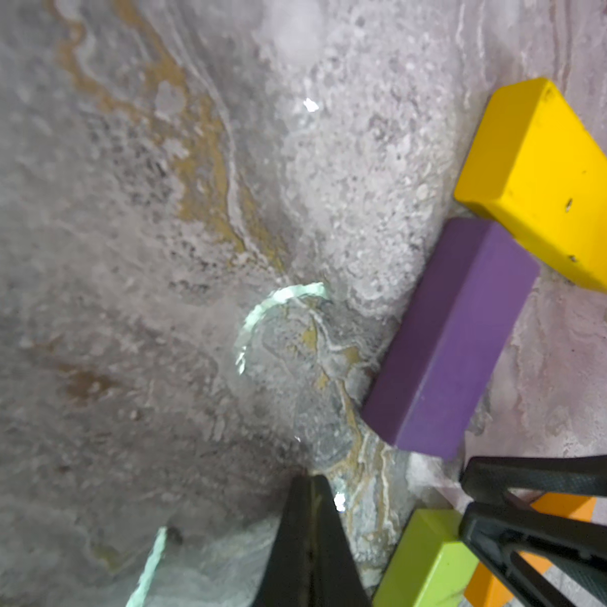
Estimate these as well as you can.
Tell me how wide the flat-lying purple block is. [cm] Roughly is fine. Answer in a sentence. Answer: It measures about 3 cm.
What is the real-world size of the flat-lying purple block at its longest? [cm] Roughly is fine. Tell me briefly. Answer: Estimated 6 cm.
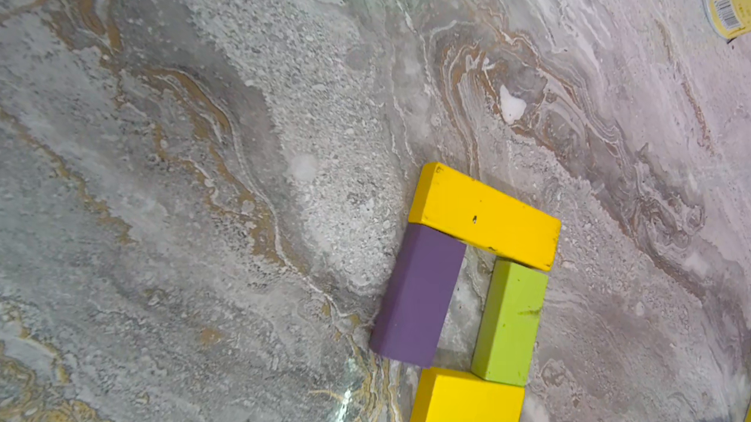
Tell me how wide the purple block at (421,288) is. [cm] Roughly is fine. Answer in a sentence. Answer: It measures about 3 cm.
